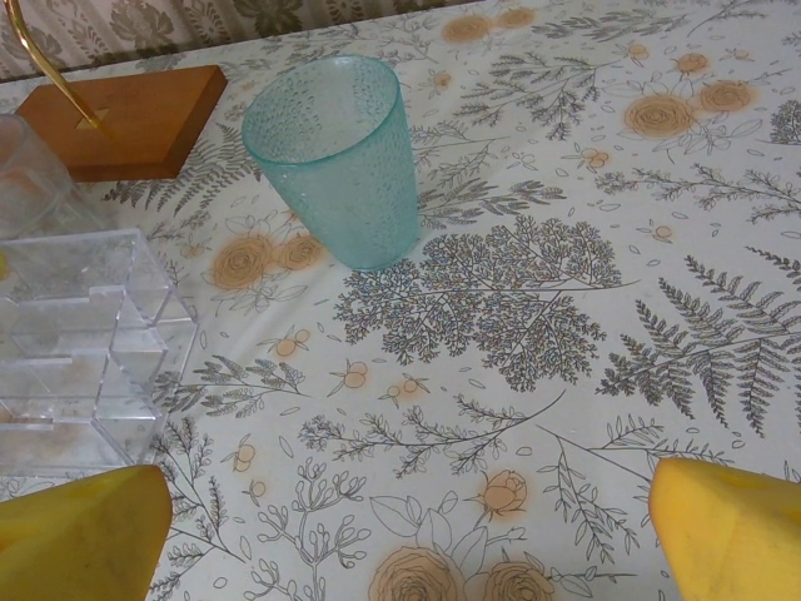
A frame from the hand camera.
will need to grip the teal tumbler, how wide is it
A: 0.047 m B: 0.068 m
B

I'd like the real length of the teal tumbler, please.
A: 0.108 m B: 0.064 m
A

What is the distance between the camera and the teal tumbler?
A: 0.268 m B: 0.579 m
A

